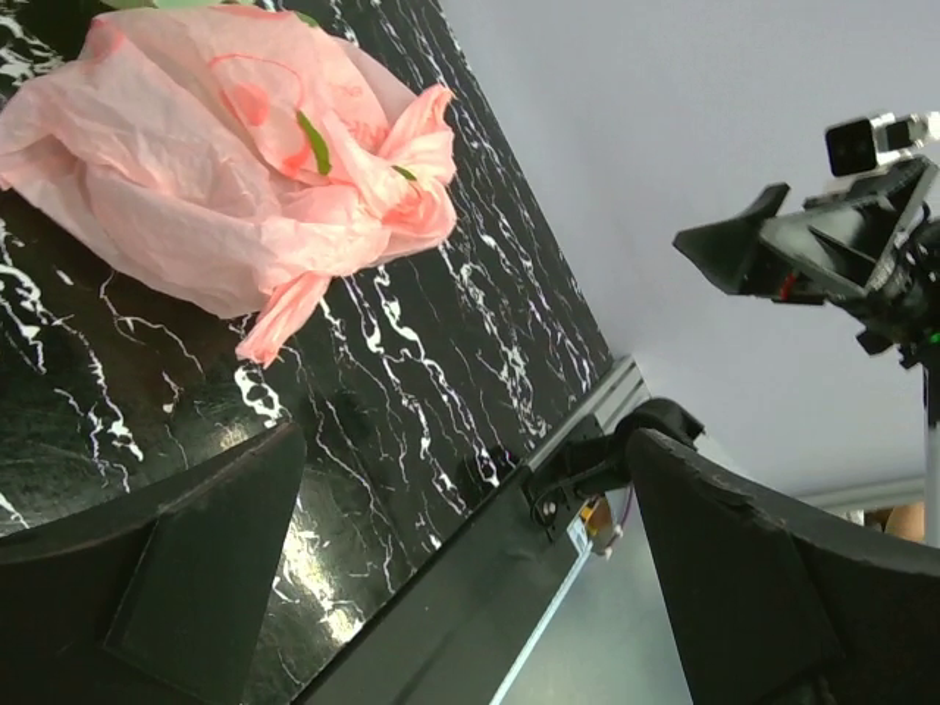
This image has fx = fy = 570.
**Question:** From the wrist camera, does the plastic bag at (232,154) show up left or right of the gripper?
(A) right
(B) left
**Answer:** B

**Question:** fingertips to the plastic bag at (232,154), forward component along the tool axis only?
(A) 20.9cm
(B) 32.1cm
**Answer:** A

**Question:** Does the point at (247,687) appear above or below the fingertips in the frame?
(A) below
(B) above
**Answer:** A

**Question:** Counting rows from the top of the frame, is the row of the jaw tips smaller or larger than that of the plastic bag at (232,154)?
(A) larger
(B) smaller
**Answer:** A

